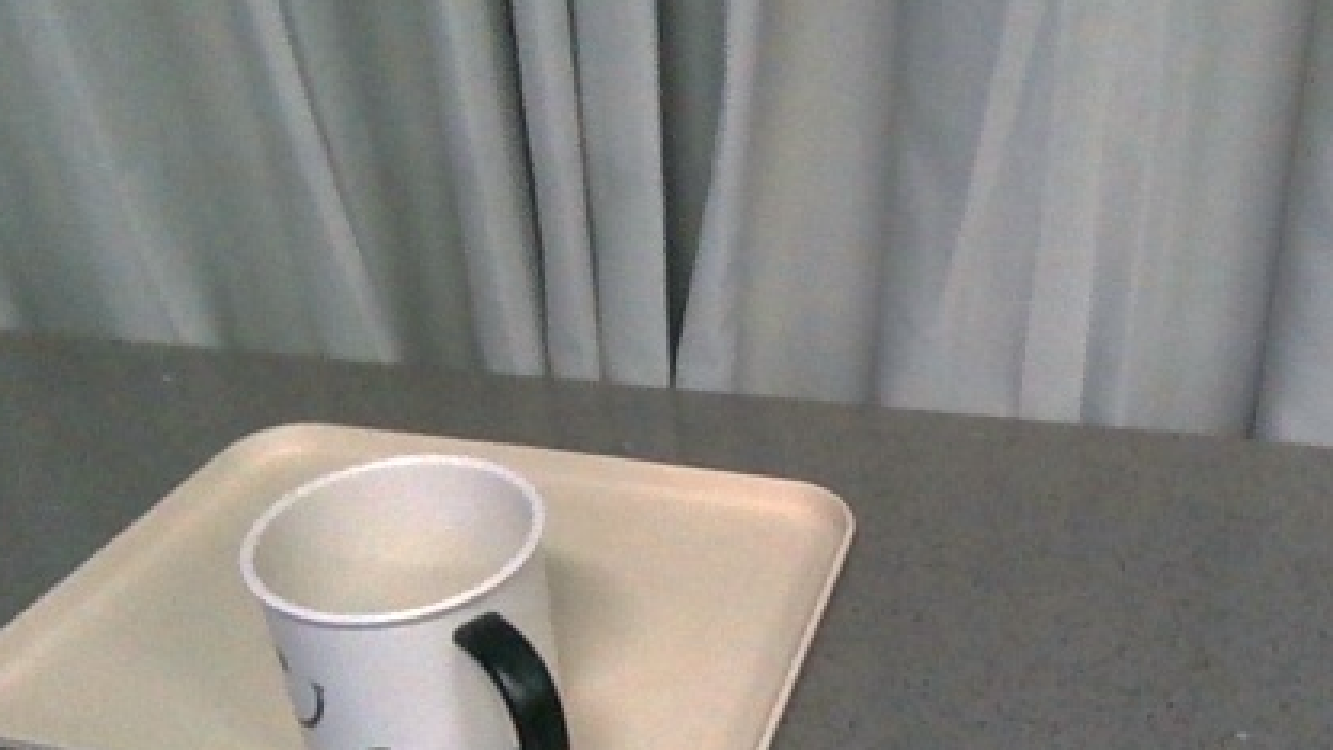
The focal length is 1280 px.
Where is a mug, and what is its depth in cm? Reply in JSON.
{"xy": [392, 572], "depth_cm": 46.3}
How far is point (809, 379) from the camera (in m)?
0.69
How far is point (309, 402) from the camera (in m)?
0.69
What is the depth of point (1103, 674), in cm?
48.7
